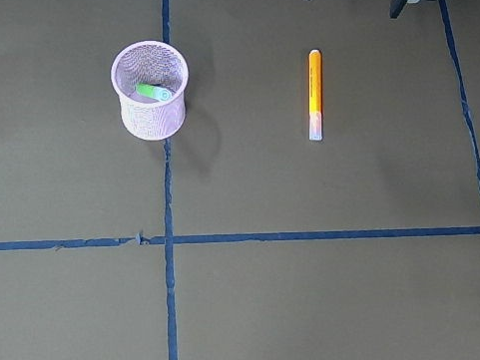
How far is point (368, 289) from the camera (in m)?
0.820
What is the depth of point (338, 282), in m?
0.819
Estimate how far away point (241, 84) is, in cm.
92.7
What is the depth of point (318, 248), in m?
0.841
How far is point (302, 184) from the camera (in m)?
0.874
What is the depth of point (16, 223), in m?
0.835
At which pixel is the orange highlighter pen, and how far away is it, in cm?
(314, 61), 93.6 cm
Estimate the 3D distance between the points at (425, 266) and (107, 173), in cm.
40.8
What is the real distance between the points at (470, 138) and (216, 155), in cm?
33.9
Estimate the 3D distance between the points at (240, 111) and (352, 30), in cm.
20.9
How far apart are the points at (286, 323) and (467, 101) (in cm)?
39.4
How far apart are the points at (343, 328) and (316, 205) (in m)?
0.152
